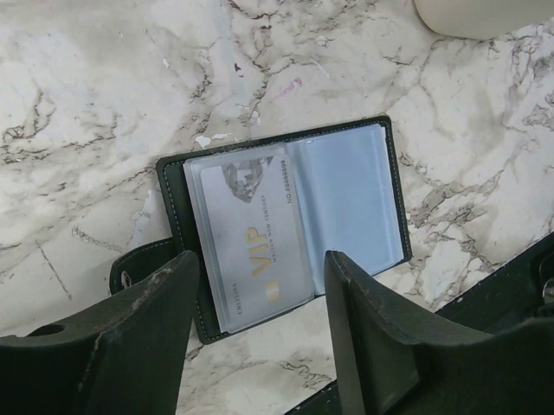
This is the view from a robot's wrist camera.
end effector advance needed to reach the black card holder at <131, 264>: 1.3 centimeters
end effector advance needed to reach the white VIP credit card at <258, 271>: 2.7 centimeters
the black card holder at <131, 264> horizontal offset from tool tip: left by 6.3 centimeters
